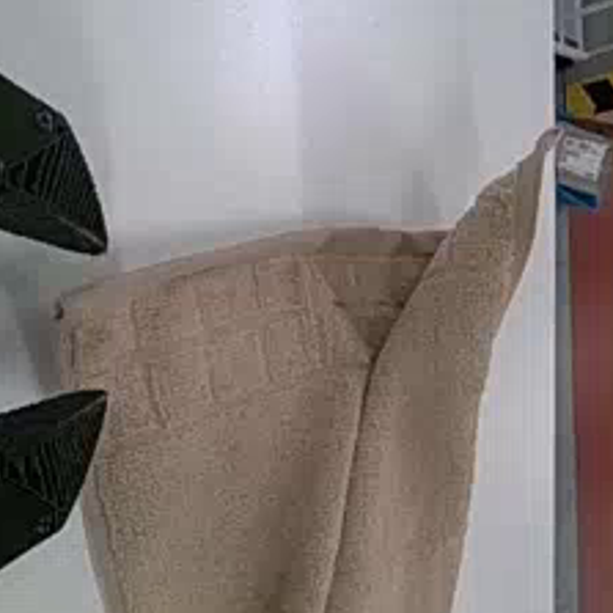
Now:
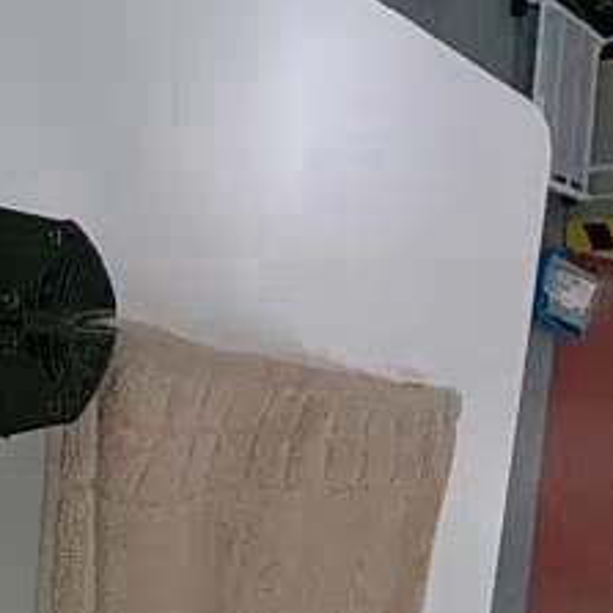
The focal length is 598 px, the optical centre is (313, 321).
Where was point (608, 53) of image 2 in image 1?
out of view
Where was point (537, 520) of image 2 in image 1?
[575, 404]
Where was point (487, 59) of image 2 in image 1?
out of view
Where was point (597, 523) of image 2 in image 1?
out of view
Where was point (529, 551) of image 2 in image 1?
[571, 436]
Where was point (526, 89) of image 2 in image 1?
out of view
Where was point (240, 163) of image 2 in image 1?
out of view
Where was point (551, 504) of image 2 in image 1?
[587, 386]
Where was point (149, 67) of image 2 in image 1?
out of view
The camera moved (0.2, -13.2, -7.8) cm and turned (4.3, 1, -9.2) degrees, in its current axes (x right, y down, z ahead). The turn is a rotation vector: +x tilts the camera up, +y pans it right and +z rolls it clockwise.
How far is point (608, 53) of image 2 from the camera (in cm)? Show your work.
In image 1: out of view, so can't triangulate
Estimated depth ≈ 198.9 cm
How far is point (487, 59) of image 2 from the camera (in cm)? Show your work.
In image 1: out of view, so can't triangulate
Estimated depth ≈ 173.7 cm
